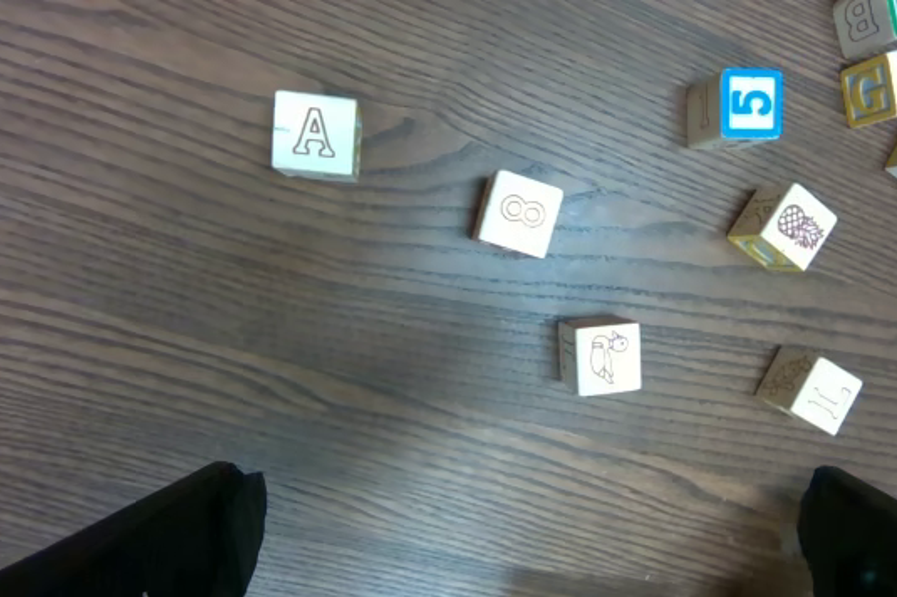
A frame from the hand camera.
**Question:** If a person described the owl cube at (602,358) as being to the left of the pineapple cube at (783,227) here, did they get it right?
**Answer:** yes

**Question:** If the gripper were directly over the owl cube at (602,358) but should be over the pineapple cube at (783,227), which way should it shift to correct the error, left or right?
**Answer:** right

